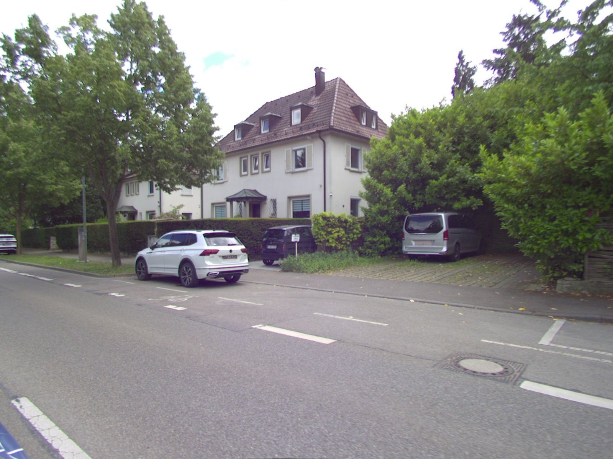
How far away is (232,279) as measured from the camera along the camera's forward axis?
39.7 ft

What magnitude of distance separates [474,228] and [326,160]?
818 centimetres

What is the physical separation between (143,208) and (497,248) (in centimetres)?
3015

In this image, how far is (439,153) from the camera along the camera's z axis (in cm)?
1697

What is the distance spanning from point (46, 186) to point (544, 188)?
27.1 meters

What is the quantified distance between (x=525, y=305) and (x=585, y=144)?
3.17 metres

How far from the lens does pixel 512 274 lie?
1131 centimetres

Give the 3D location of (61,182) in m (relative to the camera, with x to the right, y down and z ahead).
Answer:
(-18.07, -3.38, 27.25)

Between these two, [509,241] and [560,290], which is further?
[509,241]

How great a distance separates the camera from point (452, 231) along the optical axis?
14532mm

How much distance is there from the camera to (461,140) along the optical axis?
16822mm

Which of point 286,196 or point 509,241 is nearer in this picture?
point 509,241

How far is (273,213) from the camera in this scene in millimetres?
23634

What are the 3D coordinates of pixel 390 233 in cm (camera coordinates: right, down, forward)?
(364, 16, 1678)

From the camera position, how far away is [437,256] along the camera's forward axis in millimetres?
15076

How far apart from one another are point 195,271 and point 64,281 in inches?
220

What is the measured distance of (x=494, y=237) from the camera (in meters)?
18.3

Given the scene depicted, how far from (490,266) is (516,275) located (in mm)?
2437

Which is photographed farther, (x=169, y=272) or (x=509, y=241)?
(x=509, y=241)

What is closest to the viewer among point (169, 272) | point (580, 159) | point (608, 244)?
point (580, 159)

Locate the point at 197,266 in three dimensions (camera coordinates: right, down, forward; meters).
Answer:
(-3.05, 1.00, 10.59)

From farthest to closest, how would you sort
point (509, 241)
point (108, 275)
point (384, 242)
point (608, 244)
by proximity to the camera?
point (509, 241), point (384, 242), point (108, 275), point (608, 244)

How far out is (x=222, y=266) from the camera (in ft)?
35.2
